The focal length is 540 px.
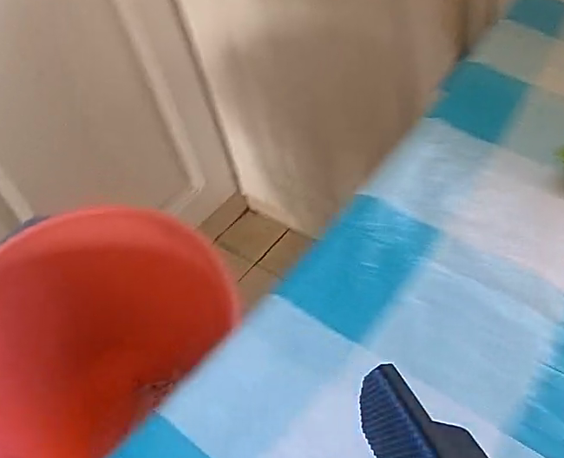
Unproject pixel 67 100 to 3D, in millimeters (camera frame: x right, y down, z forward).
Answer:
(-254, -157, 593)

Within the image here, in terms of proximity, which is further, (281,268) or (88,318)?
(281,268)

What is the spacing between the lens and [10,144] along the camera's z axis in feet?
1.82

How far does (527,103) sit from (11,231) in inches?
23.07

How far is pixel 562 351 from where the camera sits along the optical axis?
155 mm

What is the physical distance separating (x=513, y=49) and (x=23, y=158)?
0.53 meters

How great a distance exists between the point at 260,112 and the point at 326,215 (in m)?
0.19

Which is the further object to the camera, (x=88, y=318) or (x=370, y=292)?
(x=88, y=318)

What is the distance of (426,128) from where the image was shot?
0.23m

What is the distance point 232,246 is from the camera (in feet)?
3.08

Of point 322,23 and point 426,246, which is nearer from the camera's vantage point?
point 426,246

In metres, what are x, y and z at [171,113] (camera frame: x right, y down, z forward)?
(-0.153, -0.164, 0.733)

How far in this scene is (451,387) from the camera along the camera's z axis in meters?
0.15

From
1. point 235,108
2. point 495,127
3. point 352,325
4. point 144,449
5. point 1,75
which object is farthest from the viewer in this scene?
point 235,108

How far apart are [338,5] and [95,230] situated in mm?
325

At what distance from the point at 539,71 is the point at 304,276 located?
17.5cm

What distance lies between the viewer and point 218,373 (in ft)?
0.56

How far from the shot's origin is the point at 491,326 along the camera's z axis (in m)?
0.17

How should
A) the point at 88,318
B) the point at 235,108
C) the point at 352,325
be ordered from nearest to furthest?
1. the point at 352,325
2. the point at 88,318
3. the point at 235,108

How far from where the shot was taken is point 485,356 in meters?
0.16

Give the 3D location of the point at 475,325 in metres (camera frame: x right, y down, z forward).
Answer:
(0.065, 0.031, 0.167)

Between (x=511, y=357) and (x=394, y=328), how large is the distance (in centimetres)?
4.1

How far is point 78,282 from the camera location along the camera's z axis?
1.244ft
